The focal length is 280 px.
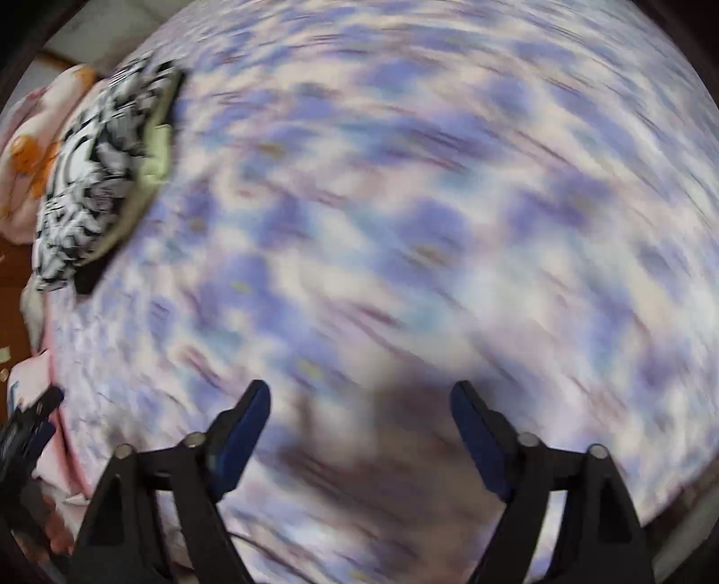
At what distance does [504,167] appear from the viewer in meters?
0.141

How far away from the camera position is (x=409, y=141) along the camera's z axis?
156mm

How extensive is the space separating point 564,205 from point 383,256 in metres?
0.125

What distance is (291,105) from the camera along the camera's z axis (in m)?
0.179

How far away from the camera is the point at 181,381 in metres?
0.199

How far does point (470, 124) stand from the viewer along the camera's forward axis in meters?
0.146

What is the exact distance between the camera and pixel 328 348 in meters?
0.167

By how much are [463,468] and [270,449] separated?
0.441ft

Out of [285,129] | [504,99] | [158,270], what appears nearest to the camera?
[504,99]

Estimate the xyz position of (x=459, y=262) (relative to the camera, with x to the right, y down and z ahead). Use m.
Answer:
(0.056, -0.026, 0.148)

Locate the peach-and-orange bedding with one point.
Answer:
[27,152]

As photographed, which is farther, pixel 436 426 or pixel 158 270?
pixel 158 270

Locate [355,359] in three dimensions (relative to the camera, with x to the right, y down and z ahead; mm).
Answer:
(-4, 31, 162)

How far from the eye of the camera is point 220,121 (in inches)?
7.87

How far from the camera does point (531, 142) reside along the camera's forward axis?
0.136 m

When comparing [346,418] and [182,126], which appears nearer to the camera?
[346,418]

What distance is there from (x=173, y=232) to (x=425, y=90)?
25.0 cm

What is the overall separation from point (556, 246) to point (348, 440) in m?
0.177
